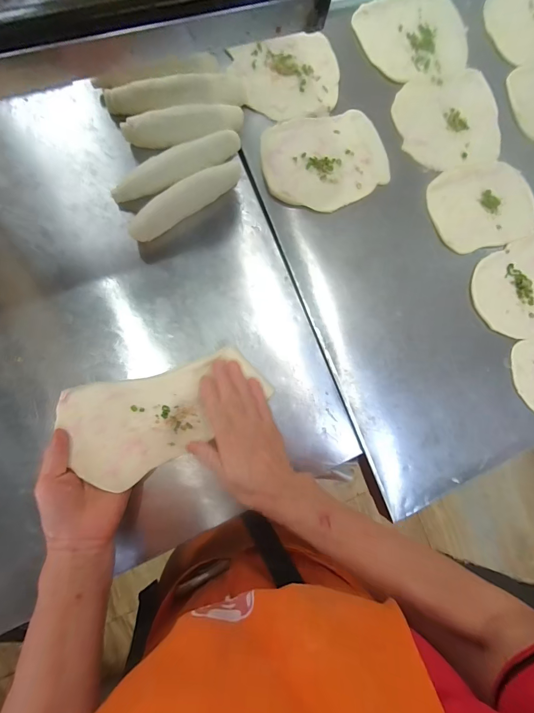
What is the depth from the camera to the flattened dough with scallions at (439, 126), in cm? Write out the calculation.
Edge pixels: (397, 130), (497, 108)
Real size parallel to the image plane ≈ 15.5 cm
Apparent size = √((497 − 397)² + (130 − 108)²) = 102 px
Focal length ≈ 320 px
Distance from the camera = focal length × real size ÷ apparent size = 320 × 15.5 ÷ 102 = 48.6 cm
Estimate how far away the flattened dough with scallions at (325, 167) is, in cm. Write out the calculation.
Edge pixels: (261, 162), (389, 162)
Real size parallel to the image plane ≈ 17.5 cm
Apparent size = 389 − 261 = 128 px
Distance from the camera = focal length × real size ÷ apparent size = 320 × 17.5 ÷ 128 = 43.8 cm
